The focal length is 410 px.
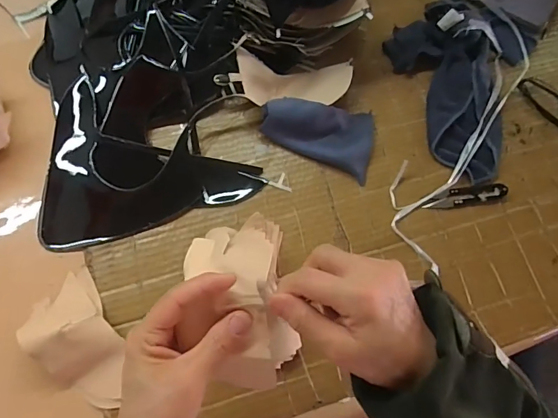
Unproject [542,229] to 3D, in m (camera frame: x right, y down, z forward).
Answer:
(0.319, 0.024, 0.497)

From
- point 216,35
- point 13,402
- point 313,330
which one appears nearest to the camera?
point 313,330

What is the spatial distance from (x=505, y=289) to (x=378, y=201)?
0.17 m

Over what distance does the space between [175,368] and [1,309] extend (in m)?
0.29

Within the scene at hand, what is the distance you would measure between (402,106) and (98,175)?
39.5cm

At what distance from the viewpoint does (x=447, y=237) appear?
0.49 meters

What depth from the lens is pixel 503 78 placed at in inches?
21.55

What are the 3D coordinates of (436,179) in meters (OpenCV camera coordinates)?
(0.195, -0.038, 0.507)

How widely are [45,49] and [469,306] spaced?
61.7 centimetres

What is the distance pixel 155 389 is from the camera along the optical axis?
27.6 centimetres

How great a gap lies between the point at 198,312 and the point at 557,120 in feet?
1.75

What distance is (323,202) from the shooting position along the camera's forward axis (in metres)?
0.50

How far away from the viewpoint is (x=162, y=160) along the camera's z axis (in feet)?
1.63

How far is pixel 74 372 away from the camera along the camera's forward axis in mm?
427

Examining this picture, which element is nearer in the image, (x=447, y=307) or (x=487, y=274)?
(x=447, y=307)

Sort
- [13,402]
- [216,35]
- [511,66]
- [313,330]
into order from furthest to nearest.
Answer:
[511,66] > [216,35] > [13,402] > [313,330]

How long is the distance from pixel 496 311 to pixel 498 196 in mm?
137

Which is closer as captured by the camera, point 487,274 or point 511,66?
point 487,274

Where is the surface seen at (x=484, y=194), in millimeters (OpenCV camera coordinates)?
(251, -18, 499)

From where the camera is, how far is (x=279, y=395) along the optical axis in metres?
0.43

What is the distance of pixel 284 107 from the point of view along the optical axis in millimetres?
489

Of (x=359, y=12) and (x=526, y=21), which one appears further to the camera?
(x=526, y=21)

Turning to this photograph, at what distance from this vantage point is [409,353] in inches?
11.04
